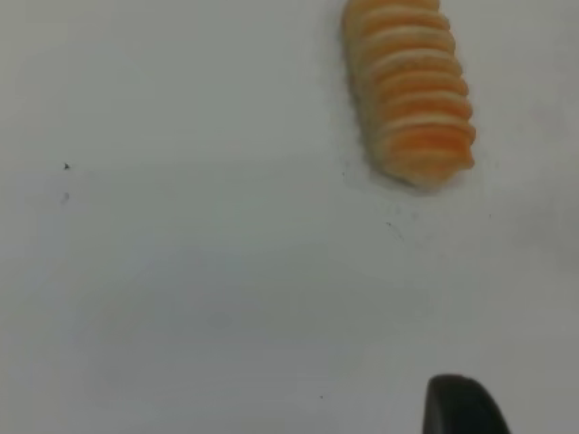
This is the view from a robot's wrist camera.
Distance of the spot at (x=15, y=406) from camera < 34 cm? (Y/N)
N.
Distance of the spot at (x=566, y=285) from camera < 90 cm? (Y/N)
Y.
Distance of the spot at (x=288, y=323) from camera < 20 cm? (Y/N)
N.
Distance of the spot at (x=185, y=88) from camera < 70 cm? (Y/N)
Y.
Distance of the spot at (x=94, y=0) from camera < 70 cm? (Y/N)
Y.
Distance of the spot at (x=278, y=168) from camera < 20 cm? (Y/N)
N.
